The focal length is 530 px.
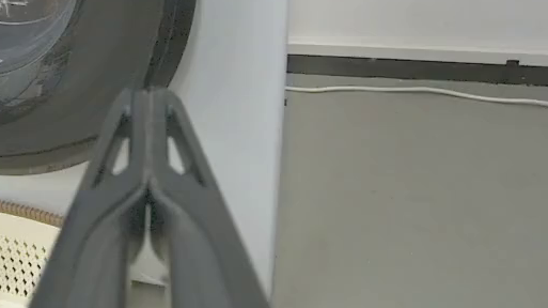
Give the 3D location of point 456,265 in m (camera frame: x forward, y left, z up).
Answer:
(0.765, -0.222, -0.137)

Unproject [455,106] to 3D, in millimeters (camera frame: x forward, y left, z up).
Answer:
(1019, -308, 88)

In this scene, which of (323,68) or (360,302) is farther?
(323,68)

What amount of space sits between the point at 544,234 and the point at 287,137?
14.58 inches

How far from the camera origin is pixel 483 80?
1.055 meters

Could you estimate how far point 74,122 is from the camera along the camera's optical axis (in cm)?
44.2

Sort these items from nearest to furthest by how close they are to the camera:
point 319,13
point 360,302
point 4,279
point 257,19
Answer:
1. point 257,19
2. point 4,279
3. point 360,302
4. point 319,13

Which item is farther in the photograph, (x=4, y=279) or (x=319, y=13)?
(x=319, y=13)

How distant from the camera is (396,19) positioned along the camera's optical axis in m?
0.992

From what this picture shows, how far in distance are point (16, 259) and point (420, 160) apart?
0.621 m

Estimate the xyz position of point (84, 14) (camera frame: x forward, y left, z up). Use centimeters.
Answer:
(38.6, 14.6, 10.9)

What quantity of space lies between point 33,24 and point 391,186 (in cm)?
59.1

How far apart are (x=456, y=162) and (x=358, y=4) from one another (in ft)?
1.011

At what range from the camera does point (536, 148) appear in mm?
945

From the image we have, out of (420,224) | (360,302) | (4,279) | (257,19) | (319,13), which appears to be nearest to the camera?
(257,19)

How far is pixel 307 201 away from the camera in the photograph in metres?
0.830

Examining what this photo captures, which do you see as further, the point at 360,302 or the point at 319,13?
the point at 319,13

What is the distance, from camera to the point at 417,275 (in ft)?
2.460

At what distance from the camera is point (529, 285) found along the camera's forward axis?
0.750 metres

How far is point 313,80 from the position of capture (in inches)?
41.67

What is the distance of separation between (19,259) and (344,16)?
0.694m

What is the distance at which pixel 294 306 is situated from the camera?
0.701 metres

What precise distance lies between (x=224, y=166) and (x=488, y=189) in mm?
500
